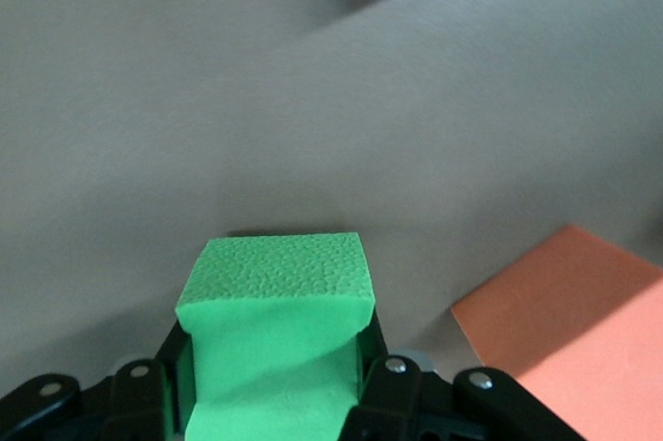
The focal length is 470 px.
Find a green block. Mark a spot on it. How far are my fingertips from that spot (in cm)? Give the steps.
Where the fingertips would meet: pixel (279, 325), depth ≈ 16.4 cm
Green block: pixel (273, 309), depth ≈ 13.2 cm
Forward = object depth − fingertip depth = 13.2 − 16.4 = -3.2 cm
Right of the fingertips ≈ 0.1 cm
Down from the fingertips ≈ -1.6 cm
Distance = √(forward² + right² + down²) = √((-3.2)² + 0.1² + (-1.6)²) = 3.6 cm
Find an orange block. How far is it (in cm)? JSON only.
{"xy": [585, 321], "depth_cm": 14.2}
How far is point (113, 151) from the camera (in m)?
0.20
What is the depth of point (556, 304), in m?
0.16
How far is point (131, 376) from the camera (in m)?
0.11
